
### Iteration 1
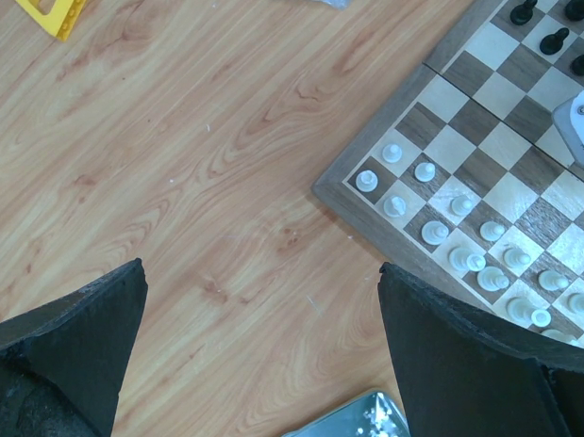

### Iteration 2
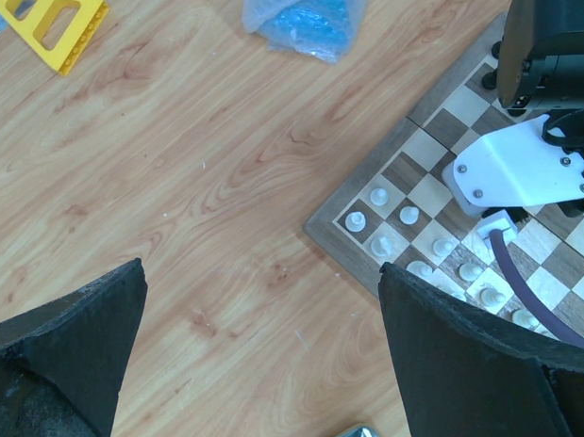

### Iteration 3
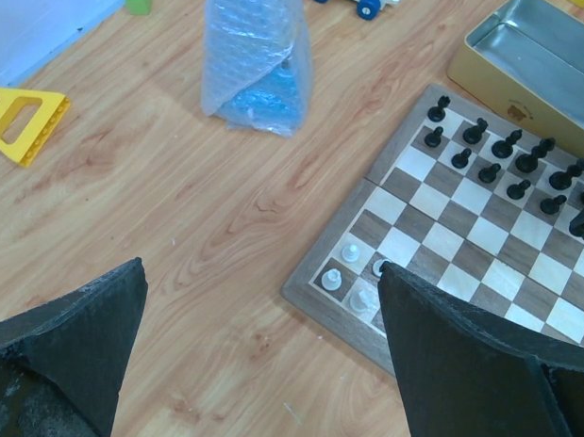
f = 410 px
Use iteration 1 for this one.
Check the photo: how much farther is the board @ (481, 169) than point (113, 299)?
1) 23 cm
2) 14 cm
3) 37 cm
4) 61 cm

1

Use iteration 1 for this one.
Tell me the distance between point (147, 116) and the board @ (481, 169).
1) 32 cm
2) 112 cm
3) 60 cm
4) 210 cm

1

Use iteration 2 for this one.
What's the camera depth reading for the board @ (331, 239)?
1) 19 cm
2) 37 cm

2

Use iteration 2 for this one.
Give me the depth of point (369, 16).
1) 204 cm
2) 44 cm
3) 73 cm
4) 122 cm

2

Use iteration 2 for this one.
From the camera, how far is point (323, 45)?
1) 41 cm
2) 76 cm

1

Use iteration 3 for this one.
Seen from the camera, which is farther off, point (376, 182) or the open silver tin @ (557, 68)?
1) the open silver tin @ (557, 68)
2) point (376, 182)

1

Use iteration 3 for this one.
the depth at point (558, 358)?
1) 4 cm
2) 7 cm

2

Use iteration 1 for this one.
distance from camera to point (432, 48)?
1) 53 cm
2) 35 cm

2

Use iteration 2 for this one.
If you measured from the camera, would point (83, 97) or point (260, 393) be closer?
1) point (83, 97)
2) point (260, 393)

2

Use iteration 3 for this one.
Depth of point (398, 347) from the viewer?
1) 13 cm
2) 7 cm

1

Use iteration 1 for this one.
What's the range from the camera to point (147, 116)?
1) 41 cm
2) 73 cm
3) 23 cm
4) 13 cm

1

